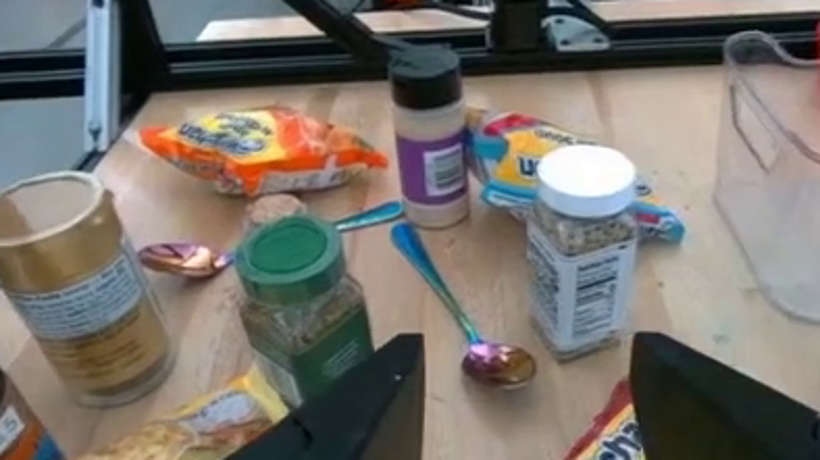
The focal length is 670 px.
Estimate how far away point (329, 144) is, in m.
0.475
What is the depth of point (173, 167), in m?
0.537
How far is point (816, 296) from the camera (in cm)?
38.1
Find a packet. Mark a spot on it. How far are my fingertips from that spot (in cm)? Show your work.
Where the fingertips would meet: at (525, 357), depth ≈ 10.9 cm
Packet: at (265, 148), depth ≈ 45.1 cm
Ahead = object depth − fingertip depth = 45.1 − 10.9 = 34.2 cm
Right of the fingertips ≈ -14.1 cm
Down from the fingertips ≈ -8.1 cm
Distance = √(ahead² + right² + down²) = √(34.2² + (-14.1)² + (-8.1)²) = 37.9 cm
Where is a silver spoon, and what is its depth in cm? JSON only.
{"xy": [496, 363], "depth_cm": 34.0}
